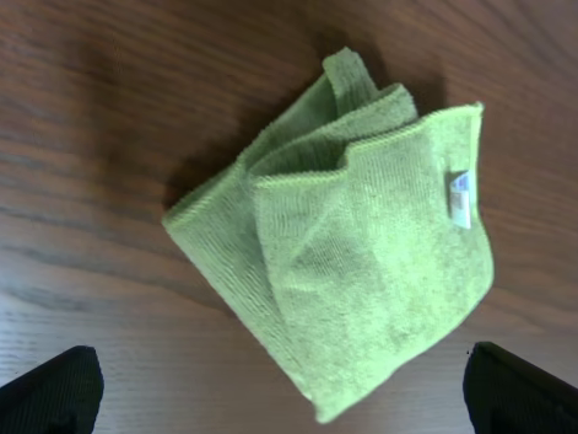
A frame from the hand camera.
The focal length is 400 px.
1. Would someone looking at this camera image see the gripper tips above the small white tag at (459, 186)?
No.
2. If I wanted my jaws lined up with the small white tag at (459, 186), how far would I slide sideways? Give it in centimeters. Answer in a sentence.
I'd say 9.6 centimetres to the right.
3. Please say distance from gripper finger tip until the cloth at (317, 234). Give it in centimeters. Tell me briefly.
approx 9.2 centimetres
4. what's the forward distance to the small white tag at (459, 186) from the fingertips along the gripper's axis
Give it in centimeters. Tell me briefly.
12.4 centimetres in the pointing direction.
